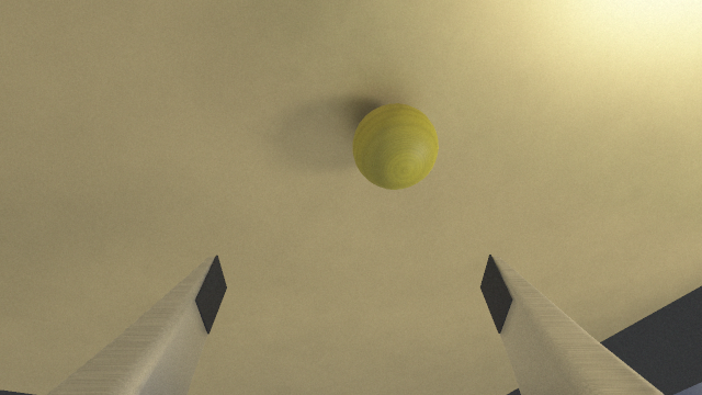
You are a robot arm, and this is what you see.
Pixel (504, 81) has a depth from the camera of 17.4 centimeters.
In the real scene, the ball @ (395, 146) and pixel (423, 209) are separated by 8.3 centimeters, point to point.
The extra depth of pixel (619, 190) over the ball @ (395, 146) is 8.6 centimeters.
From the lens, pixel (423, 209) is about 21.8 centimeters away.
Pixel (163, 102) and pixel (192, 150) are 2.6 centimeters apart.
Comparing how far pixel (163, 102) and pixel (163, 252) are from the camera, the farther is pixel (163, 252).
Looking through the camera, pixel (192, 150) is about 17.4 centimeters away.
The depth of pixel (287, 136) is 17.6 centimeters.
